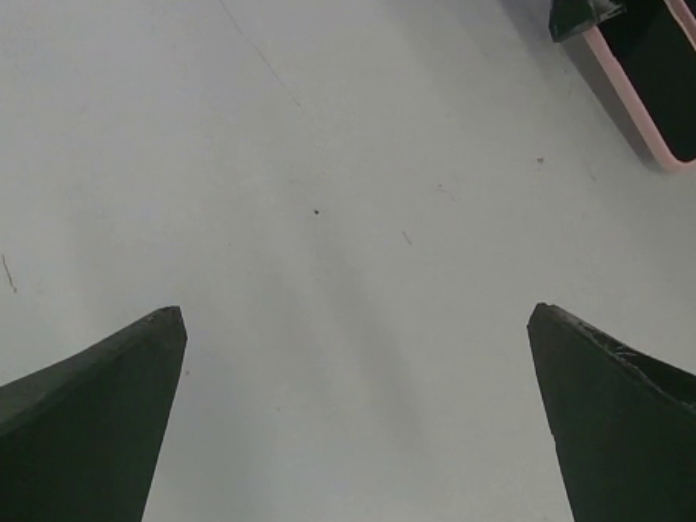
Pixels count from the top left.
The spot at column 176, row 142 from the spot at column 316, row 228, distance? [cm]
10.9
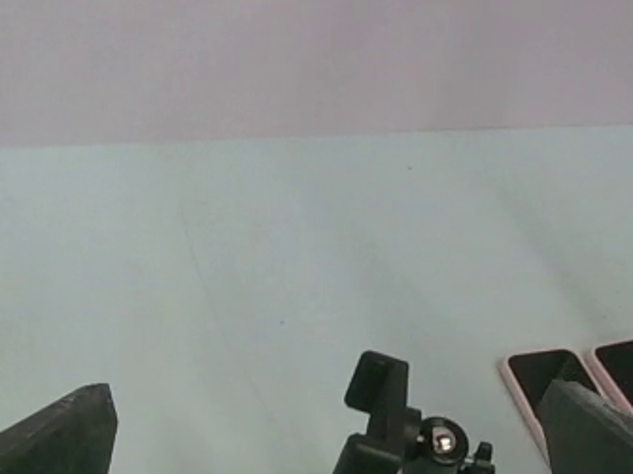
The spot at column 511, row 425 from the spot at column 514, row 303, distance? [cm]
14.2
